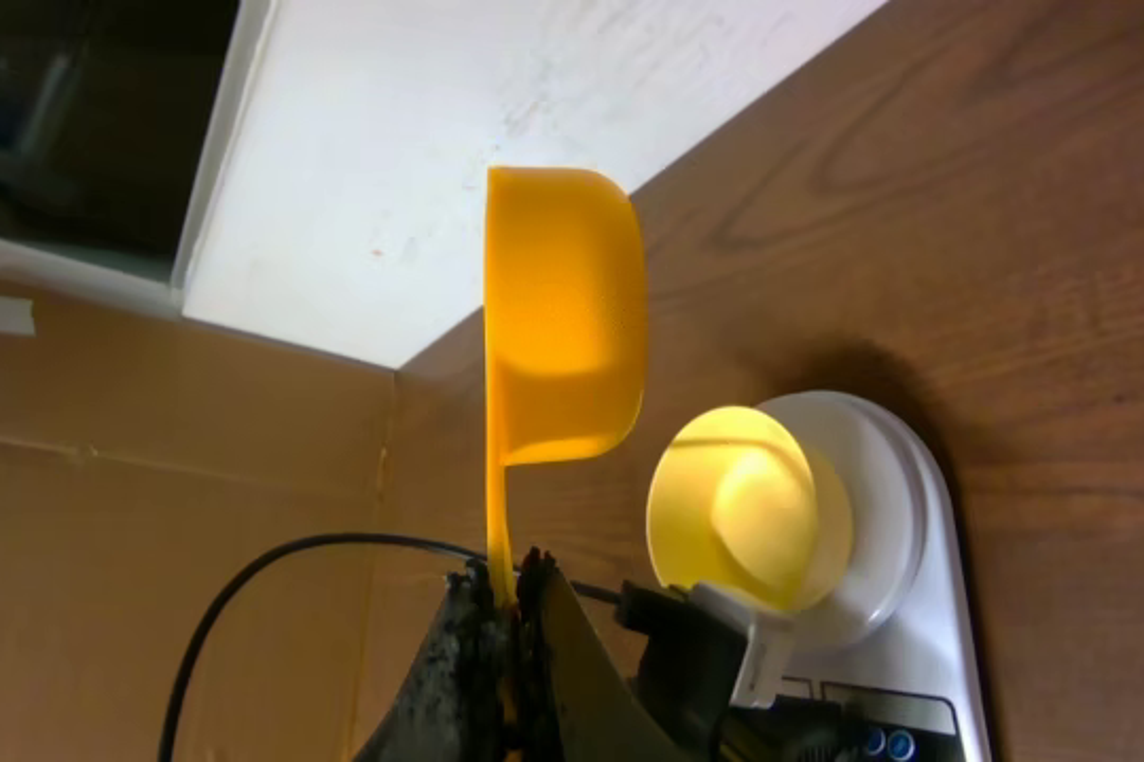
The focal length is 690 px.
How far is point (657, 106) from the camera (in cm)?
55.5
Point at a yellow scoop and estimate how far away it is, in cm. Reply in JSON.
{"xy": [564, 236], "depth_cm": 11.5}
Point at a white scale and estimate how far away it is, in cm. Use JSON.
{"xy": [884, 655], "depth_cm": 33.4}
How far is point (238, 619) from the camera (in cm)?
93.9
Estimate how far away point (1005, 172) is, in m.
0.359
